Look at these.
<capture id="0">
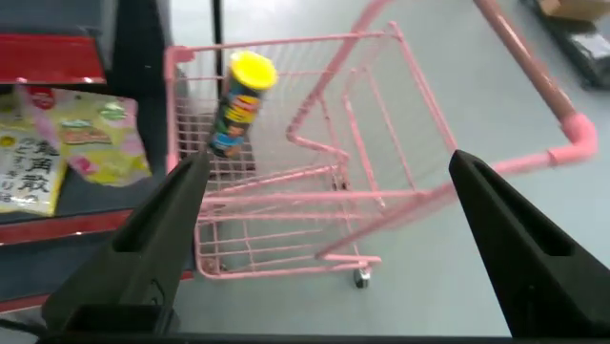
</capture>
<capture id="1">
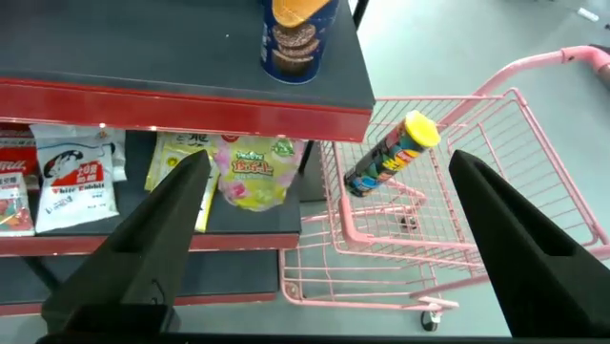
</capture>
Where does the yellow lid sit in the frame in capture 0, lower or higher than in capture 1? Higher.
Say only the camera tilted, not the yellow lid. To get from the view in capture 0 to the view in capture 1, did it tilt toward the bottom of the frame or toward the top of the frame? Toward the top of the frame.
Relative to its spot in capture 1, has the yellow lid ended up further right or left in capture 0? Left.
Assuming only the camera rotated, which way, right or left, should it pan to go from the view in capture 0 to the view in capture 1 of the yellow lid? Left.
